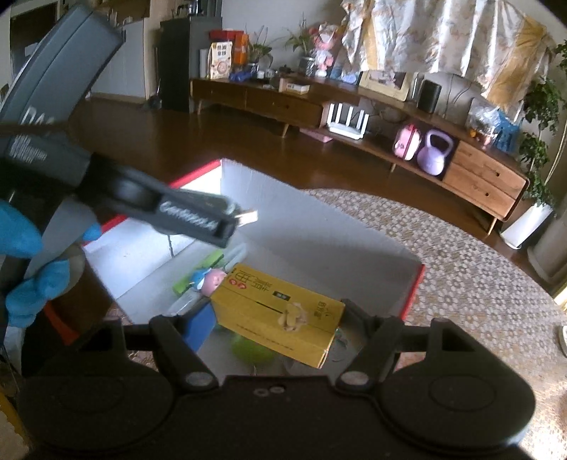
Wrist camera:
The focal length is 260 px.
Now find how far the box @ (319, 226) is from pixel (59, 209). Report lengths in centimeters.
24.8 cm.
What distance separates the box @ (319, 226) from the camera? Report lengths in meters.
0.291 m.
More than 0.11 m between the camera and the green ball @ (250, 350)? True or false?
True.
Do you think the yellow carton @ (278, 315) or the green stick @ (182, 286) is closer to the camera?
The yellow carton.
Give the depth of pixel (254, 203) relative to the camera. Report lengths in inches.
13.1 in.
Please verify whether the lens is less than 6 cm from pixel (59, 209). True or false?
False.
